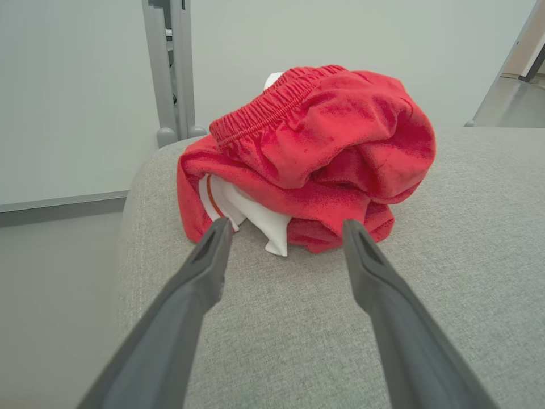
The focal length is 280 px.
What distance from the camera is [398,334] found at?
0.065 metres

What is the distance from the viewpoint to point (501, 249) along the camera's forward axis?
241 mm

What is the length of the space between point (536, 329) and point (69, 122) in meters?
0.731

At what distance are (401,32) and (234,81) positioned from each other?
421mm

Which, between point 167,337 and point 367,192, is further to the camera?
point 367,192

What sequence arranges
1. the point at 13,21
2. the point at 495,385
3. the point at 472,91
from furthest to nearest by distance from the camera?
the point at 472,91 > the point at 13,21 > the point at 495,385

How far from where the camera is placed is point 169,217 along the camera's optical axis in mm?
259

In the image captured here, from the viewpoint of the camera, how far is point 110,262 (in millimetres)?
597

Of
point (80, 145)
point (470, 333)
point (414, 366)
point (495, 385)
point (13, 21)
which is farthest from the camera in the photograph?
point (80, 145)

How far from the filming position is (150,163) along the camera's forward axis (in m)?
0.350

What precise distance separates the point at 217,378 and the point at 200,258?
0.358ft

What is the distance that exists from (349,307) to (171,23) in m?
0.565

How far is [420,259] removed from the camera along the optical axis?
0.727ft

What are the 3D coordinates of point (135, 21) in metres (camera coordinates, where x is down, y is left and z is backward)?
(-0.321, 0.240, -0.481)

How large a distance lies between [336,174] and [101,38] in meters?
0.533

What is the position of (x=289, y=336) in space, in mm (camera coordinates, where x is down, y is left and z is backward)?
(82, -11, -173)

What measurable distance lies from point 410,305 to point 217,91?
617mm

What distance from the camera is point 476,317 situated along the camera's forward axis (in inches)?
7.39

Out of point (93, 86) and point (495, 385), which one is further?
point (93, 86)

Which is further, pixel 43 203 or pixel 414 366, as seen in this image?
pixel 43 203

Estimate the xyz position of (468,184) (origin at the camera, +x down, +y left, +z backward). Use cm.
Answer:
(-2.3, -23.0, -31.9)

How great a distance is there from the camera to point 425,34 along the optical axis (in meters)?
0.671

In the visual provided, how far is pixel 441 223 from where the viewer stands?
25.9cm
